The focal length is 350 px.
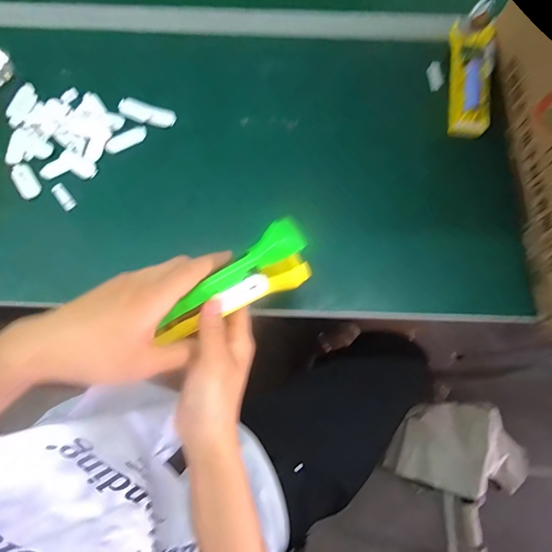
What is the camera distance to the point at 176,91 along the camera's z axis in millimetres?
455

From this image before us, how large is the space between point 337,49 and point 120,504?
577 mm

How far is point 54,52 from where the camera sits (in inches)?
19.25

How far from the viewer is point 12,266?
39.7cm

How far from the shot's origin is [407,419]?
966 mm

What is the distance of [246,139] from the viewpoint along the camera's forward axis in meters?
0.455

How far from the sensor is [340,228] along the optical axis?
1.575 feet

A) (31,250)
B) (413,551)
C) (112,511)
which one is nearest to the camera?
(112,511)

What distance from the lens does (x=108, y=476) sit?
284 mm

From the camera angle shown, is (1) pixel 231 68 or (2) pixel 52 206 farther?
(1) pixel 231 68

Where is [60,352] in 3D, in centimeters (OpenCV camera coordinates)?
(-14.9, 5.3, 23.9)

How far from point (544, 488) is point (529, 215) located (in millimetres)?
1088

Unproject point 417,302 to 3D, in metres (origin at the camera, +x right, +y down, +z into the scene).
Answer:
(0.182, 0.034, 0.446)

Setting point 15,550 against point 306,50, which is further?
point 306,50

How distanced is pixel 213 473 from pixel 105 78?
49.5 centimetres

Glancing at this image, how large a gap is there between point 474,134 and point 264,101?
0.899ft

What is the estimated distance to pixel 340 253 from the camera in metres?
0.482

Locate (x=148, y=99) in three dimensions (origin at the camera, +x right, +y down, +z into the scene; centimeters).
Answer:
(-16.6, -23.1, 45.3)

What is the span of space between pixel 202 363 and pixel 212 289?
0.194 feet

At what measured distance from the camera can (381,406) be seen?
0.539 metres

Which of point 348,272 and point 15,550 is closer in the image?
point 15,550

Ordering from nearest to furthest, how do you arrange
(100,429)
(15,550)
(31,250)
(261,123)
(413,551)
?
(15,550), (100,429), (31,250), (261,123), (413,551)

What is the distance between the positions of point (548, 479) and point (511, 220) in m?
1.060
